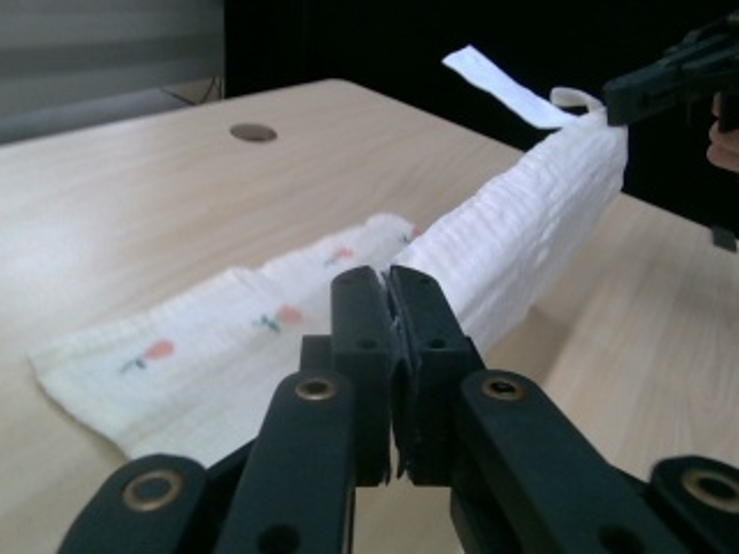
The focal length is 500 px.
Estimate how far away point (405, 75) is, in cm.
105.9
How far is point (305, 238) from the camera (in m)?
0.380
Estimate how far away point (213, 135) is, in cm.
50.1
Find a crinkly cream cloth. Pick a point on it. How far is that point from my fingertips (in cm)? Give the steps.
Where the fingertips would meet: pixel (375, 310), depth ≈ 11.4 cm
Crinkly cream cloth: pixel (137, 372), depth ≈ 25.9 cm
Ahead = object depth − fingertip depth = 25.9 − 11.4 = 14.5 cm
Right of the fingertips ≈ -11.1 cm
Down from the fingertips ≈ 4.2 cm
Total distance = √(ahead² + right² + down²) = √(14.5² + (-11.1)² + 4.2²) = 18.7 cm
